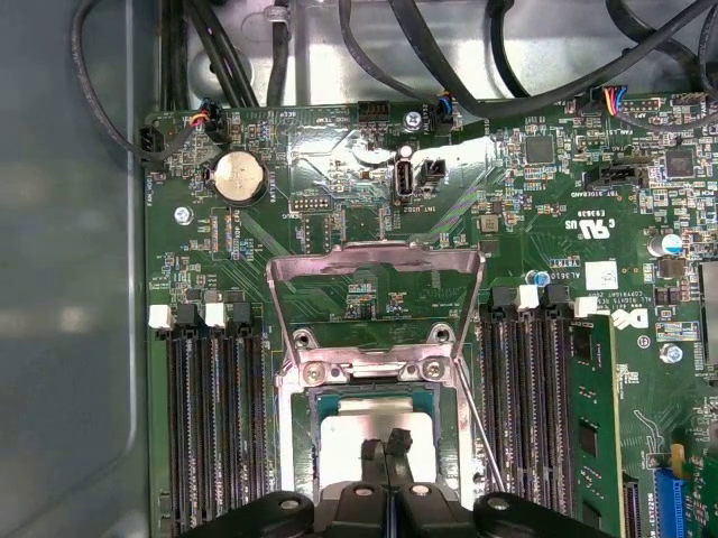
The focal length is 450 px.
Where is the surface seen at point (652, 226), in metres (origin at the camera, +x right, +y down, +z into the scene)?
(0.122, -0.020, 0.183)

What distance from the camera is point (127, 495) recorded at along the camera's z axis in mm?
165

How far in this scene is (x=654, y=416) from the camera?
179 millimetres

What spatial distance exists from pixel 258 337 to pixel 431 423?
76mm

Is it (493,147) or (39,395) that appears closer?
(39,395)

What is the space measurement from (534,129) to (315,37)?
4.16 inches

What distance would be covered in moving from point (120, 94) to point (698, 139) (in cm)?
23.6

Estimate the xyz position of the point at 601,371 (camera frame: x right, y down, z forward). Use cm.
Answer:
(8.5, 3.3, 15.3)

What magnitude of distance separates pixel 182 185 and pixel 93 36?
0.059m

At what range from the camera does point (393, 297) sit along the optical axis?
0.181 m

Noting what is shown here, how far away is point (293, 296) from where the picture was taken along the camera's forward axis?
181mm

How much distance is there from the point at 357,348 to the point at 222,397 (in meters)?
0.057

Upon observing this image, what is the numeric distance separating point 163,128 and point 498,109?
0.448 feet

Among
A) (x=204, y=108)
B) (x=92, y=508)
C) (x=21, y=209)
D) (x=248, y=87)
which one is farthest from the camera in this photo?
(x=248, y=87)

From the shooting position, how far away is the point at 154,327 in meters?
0.163

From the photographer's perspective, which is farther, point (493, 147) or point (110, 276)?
point (493, 147)

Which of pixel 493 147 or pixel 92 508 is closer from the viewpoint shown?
pixel 92 508

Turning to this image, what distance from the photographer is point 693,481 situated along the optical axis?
0.531 ft

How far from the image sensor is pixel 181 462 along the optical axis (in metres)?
0.175

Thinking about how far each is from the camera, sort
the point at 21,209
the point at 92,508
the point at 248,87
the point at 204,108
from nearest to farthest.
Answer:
the point at 21,209 < the point at 92,508 < the point at 204,108 < the point at 248,87

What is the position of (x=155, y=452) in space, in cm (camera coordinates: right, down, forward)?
(-8.1, 7.1, 17.6)

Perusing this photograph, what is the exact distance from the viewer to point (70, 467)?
5.27 inches

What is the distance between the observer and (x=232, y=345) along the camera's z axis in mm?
176
